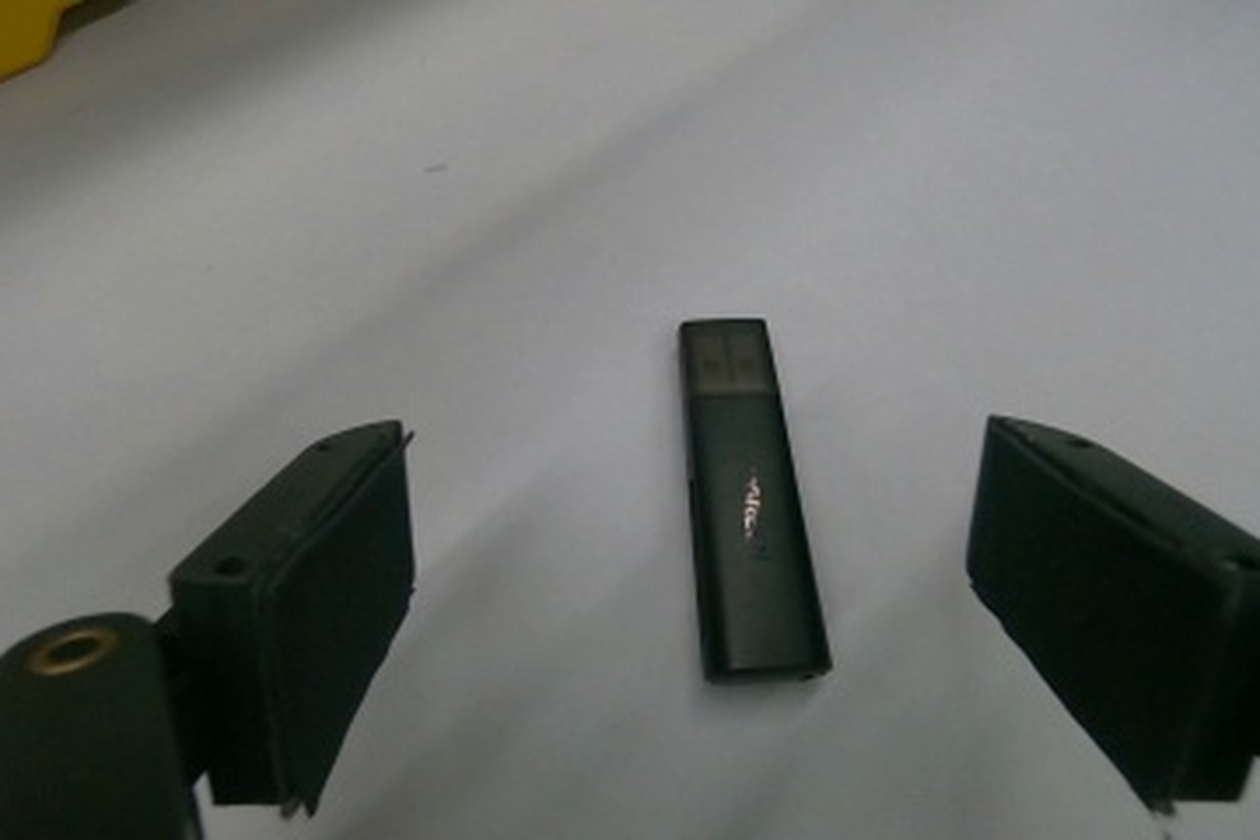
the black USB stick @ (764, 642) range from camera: 4 in
